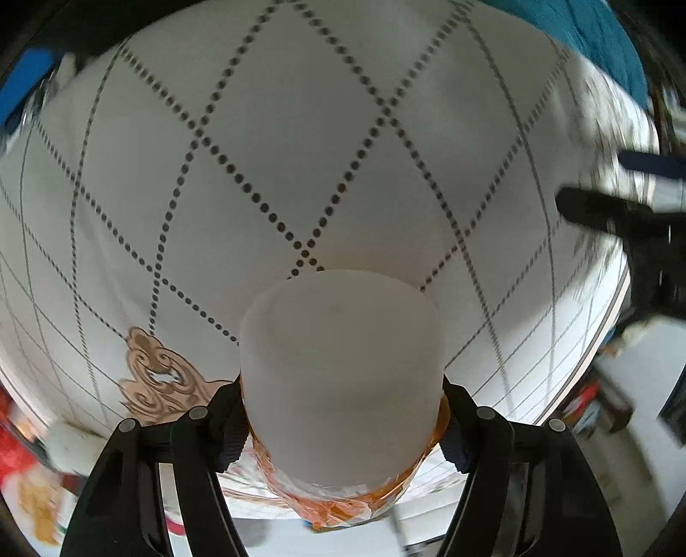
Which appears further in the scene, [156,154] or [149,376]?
[149,376]

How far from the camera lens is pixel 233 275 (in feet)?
0.405

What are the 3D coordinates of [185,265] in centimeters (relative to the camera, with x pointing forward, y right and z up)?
(11.4, -7.6, 1.2)

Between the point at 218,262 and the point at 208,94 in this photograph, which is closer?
the point at 208,94

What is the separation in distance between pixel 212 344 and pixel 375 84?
0.532 ft

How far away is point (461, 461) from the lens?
6.5cm

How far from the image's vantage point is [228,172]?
0.113m

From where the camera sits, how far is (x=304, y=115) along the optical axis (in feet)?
0.311

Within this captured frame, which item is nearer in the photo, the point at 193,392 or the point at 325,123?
the point at 325,123

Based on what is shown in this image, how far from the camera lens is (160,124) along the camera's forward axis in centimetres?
7.7

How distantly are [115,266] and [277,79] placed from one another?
0.121 meters

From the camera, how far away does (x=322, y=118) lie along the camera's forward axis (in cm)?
9.7

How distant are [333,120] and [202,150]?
0.191 ft

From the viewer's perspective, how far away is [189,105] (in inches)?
3.05

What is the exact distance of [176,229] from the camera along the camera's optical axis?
0.343ft

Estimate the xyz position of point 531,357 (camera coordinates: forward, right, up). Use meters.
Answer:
(0.207, 0.191, -0.068)

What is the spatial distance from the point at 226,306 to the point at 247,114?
0.312 ft
